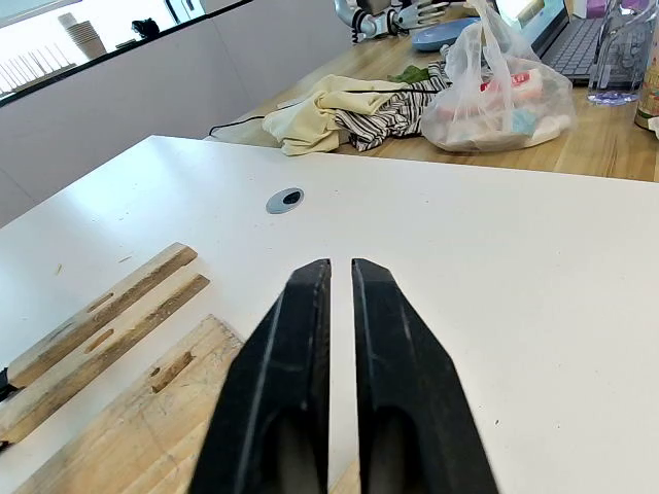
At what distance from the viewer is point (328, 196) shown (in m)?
0.447

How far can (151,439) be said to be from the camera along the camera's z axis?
225mm

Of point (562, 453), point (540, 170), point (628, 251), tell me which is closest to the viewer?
point (562, 453)

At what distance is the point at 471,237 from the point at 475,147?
7.78 inches

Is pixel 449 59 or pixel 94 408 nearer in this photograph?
pixel 94 408

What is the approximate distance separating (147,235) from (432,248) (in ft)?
1.510

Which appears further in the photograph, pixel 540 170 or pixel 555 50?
pixel 555 50

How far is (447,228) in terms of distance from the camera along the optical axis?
333 millimetres

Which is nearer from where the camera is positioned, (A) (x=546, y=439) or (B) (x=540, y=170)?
(A) (x=546, y=439)

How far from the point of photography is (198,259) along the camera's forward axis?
1.392 ft

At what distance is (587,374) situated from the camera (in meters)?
0.200

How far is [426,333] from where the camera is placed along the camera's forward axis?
0.067 metres

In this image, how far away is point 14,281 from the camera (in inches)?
21.28

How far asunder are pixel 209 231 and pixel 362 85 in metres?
0.414

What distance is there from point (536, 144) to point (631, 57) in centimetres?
16.9

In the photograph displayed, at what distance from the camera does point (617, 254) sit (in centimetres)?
25.5

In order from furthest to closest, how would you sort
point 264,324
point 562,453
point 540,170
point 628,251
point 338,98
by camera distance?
point 338,98
point 540,170
point 628,251
point 562,453
point 264,324

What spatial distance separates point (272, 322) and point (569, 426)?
20.8cm

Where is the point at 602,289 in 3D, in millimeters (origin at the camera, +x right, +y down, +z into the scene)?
(203, 24, 238)

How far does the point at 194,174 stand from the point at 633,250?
0.693 meters

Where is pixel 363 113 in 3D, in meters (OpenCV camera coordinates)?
(0.049, -0.253, 0.547)

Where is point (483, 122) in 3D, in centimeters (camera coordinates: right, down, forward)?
(19.6, -18.0, 41.8)

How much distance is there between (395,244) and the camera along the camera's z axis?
0.338 meters
